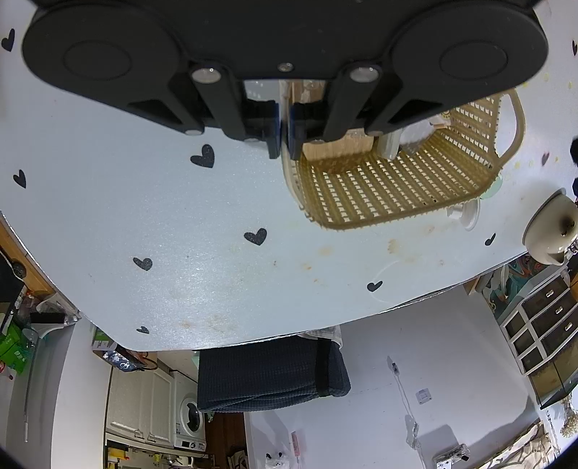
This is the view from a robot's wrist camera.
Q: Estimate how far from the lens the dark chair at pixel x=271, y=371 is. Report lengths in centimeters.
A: Roughly 56.1 centimetres
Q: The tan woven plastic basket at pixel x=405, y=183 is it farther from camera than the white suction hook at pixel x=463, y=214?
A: No
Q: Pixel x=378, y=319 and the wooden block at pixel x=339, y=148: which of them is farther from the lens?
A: Pixel x=378, y=319
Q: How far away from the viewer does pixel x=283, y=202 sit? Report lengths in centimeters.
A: Roughly 29.5 centimetres
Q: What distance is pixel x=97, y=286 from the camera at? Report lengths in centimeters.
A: Roughly 33.9 centimetres
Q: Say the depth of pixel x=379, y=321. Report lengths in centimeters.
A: Roughly 104.8 centimetres
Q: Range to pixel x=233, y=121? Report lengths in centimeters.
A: Roughly 7.9 centimetres
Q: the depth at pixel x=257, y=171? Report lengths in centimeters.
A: Roughly 26.8 centimetres
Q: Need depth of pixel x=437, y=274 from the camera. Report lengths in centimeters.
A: Roughly 43.7 centimetres
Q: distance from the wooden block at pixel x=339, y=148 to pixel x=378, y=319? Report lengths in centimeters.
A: Roughly 103.3 centimetres
